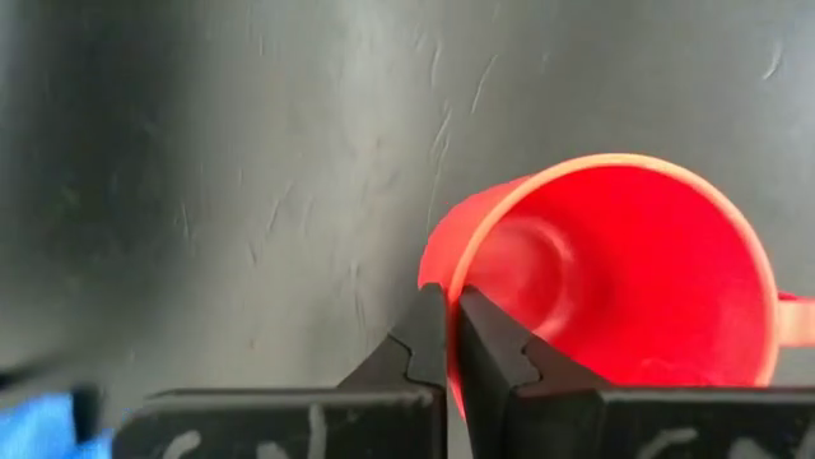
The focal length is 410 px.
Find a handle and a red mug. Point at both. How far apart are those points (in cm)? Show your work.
Handle: pixel (791, 332), depth ≈ 10.8 cm
Red mug: pixel (609, 249), depth ≈ 14.7 cm
Difference in the image plane ≈ 3.7 cm
Depth difference = 14.7 - 10.8 = 3.9 cm
Straight-line distance = √(difference in the image plane² + depth difference²) = √(3.7² + 3.9²) = 5.4 cm
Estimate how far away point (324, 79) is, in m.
0.21
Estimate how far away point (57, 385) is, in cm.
19.3
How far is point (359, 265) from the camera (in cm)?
19.8
